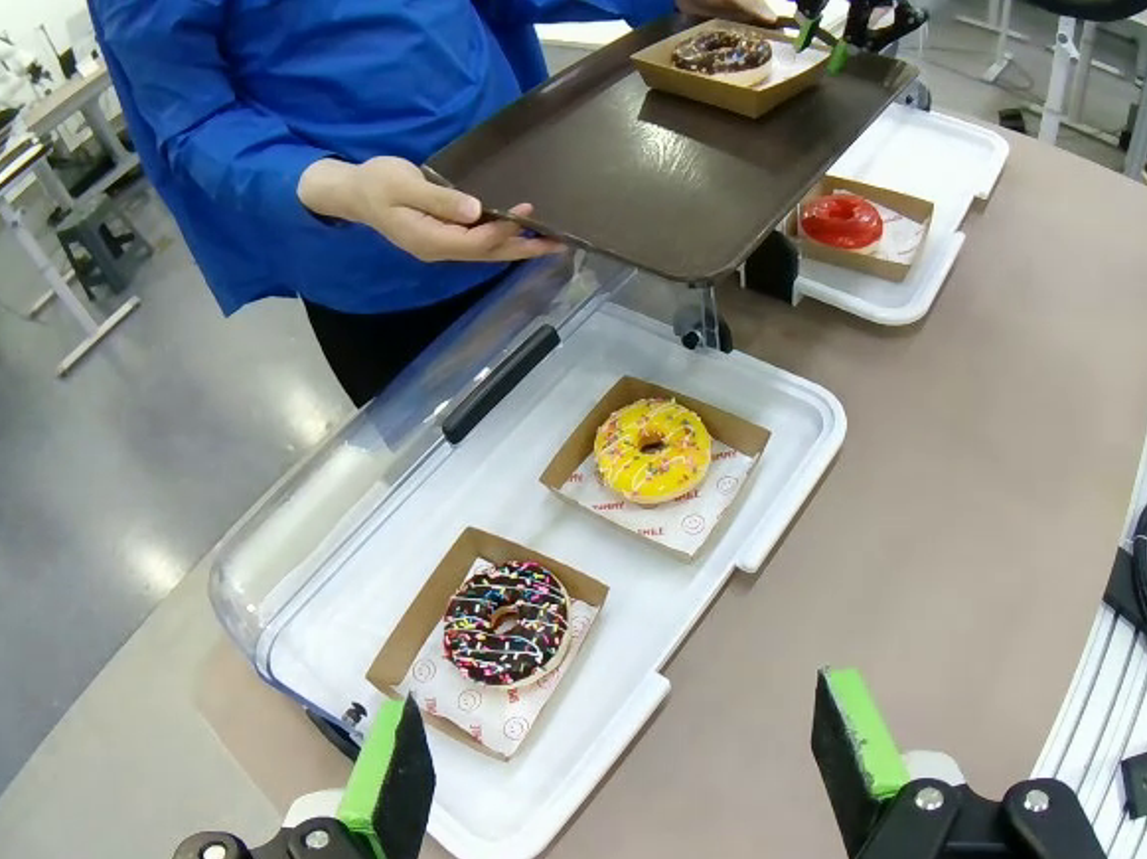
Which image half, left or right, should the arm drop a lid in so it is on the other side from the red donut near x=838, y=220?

left

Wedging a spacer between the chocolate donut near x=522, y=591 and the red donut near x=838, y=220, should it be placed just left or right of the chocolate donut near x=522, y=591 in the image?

right

